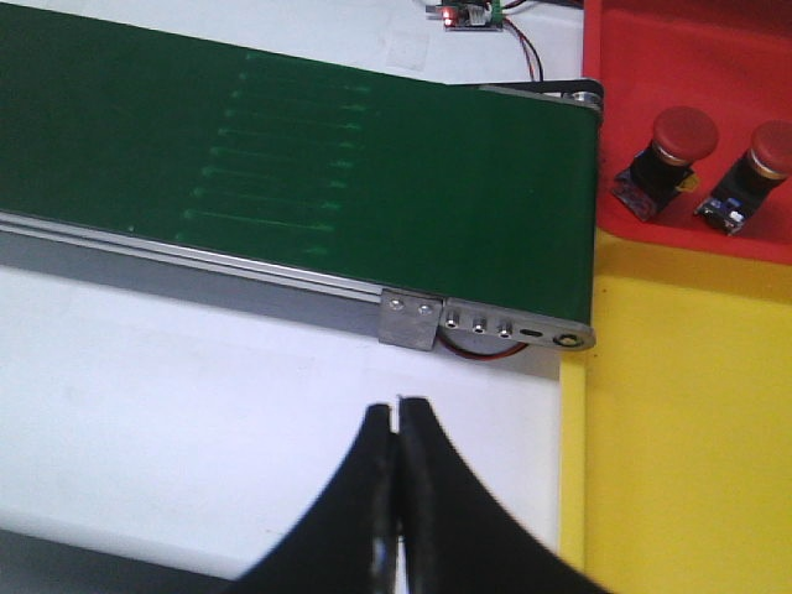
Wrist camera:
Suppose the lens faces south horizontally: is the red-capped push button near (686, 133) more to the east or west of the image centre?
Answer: west
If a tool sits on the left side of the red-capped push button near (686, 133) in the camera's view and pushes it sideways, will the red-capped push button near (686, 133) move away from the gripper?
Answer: yes
